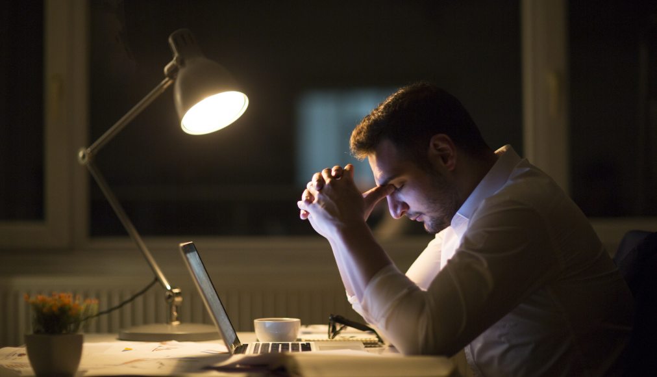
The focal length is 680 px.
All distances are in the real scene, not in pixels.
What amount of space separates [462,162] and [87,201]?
1.81 meters

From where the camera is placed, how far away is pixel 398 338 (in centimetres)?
110

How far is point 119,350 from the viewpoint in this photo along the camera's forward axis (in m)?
1.40

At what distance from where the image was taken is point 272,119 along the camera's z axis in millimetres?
9234

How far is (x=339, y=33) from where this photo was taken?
9.61 metres

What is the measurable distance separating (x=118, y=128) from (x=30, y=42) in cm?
121

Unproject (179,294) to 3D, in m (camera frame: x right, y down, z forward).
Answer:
(-0.38, 0.27, 1.74)

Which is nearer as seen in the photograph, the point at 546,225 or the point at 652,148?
the point at 546,225

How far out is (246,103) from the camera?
5.82ft

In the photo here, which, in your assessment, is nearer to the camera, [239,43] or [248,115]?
[248,115]

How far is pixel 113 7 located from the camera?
2.84 m

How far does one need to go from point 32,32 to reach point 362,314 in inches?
82.9

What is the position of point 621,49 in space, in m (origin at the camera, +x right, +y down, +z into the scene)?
(1.24, -0.59, 2.87)

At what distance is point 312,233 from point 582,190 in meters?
1.90

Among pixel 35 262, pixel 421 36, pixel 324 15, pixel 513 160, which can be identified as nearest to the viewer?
pixel 513 160

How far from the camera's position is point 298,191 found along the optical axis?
818cm

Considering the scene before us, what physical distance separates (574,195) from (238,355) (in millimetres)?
1932

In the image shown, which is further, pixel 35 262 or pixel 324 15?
pixel 324 15

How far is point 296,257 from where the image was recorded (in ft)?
8.85

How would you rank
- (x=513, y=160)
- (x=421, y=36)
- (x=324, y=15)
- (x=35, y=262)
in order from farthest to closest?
(x=324, y=15) → (x=421, y=36) → (x=35, y=262) → (x=513, y=160)

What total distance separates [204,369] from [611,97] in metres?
2.43

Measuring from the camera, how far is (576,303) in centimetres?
124

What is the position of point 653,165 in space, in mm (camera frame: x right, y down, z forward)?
(1411, -100, 2953)
